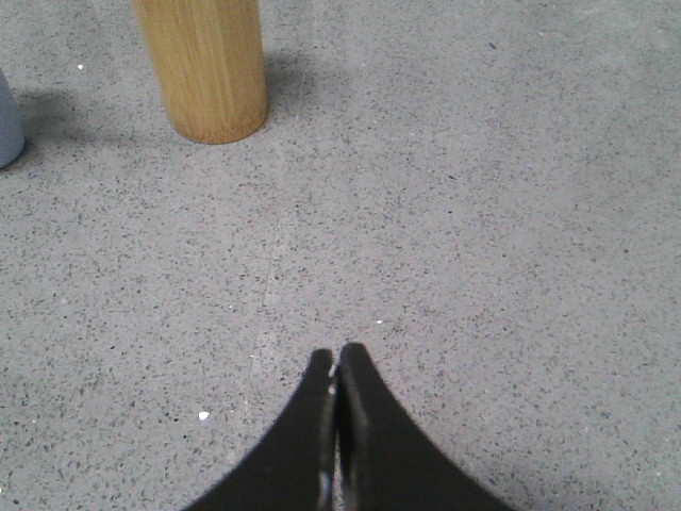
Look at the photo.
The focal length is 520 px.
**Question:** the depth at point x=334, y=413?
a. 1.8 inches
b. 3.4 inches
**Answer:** b

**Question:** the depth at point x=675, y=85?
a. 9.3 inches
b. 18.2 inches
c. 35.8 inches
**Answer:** b

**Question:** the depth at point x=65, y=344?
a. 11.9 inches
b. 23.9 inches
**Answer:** a

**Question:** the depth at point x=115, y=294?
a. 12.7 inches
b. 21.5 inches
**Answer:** a

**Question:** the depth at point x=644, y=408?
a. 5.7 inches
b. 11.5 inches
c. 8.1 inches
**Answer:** b

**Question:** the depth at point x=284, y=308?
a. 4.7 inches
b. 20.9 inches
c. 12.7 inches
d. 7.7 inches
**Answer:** c

